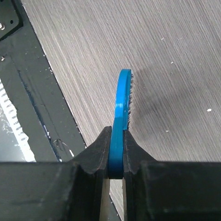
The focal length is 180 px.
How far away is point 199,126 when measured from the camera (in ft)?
0.78

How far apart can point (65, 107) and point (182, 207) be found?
28.4 cm

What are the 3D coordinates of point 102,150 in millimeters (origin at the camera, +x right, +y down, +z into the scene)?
(-4, 21, 95)

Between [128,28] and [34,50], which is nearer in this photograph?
[128,28]

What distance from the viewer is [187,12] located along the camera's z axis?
0.23 meters

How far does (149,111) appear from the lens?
25.6cm

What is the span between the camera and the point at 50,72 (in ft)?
0.99

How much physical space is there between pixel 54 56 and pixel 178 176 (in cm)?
29.9

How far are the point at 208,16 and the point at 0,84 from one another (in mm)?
350

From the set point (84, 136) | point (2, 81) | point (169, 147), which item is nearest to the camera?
point (169, 147)

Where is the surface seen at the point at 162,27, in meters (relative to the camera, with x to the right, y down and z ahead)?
(0.070, -0.111, 0.237)

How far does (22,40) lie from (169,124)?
0.28 meters

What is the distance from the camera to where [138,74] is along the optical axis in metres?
0.26

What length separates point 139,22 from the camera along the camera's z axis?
24.6 centimetres

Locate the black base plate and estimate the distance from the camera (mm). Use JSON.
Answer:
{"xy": [41, 101], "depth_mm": 313}

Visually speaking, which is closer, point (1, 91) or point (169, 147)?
point (169, 147)

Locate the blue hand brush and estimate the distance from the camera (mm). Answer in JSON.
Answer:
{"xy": [123, 92], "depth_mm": 156}

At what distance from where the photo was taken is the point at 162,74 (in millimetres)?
244

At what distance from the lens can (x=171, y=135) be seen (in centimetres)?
25.0
